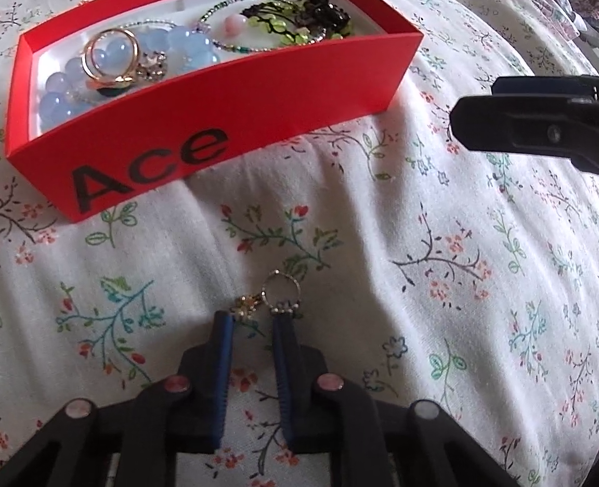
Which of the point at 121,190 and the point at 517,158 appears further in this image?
the point at 517,158

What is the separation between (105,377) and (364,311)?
0.102m

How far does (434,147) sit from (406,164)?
0.033 metres

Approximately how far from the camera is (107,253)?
11.5cm

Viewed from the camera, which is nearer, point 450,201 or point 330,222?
point 330,222

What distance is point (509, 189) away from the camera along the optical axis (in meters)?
0.184

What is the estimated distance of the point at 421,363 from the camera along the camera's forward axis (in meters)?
0.112

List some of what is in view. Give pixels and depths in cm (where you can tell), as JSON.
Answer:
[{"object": "pale blue bead bracelet", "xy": [181, 46]}, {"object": "red Ace box", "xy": [212, 124], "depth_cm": 11.5}, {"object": "small gold-and-silver earring", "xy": [270, 302], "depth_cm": 12.5}, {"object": "gold ring", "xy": [111, 59]}, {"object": "floral bedspread", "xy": [446, 280], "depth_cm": 13.7}, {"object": "green bead bracelet", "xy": [290, 23]}]

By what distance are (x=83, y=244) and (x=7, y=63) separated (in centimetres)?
19.5

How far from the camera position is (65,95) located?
0.095 meters

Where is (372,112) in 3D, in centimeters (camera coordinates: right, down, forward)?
(4.3, -7.3, 16.7)

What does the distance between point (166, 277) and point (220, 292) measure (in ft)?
0.074

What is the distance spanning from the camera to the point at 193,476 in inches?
3.52

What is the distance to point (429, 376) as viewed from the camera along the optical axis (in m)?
0.113

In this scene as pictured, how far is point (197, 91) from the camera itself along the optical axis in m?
0.095

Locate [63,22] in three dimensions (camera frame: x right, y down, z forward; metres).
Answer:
(-0.112, -0.113, 0.098)

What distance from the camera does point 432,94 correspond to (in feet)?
0.647

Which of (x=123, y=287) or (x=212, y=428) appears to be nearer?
(x=212, y=428)
